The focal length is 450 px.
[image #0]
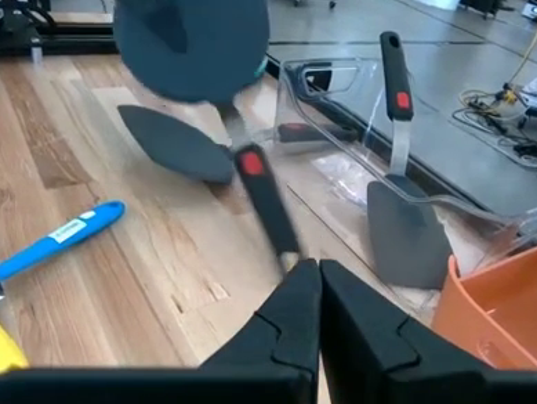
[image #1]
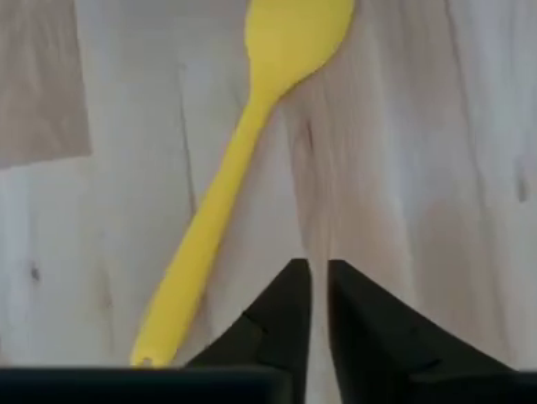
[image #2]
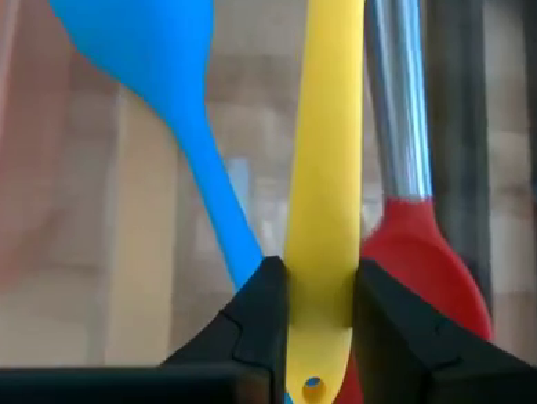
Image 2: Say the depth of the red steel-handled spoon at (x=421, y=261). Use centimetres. Estimated at 16.5 centimetres.
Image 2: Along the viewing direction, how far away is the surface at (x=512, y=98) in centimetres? I'd say 22.7 centimetres.
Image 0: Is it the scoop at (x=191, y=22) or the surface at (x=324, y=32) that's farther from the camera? My answer is the surface at (x=324, y=32).
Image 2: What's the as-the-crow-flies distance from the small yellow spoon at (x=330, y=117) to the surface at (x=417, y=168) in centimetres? Roughly 8.1 centimetres in a straight line.
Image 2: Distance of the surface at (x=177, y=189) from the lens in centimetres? The surface at (x=177, y=189) sits about 20.4 centimetres away.
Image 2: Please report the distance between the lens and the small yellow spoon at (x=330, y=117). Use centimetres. Looks like 9.7 centimetres.
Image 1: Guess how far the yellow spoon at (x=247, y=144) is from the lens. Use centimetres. I'd estimate 18.9 centimetres.
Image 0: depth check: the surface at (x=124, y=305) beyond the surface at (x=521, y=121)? No
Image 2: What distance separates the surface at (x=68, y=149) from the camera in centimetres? 20.2 centimetres from the camera.
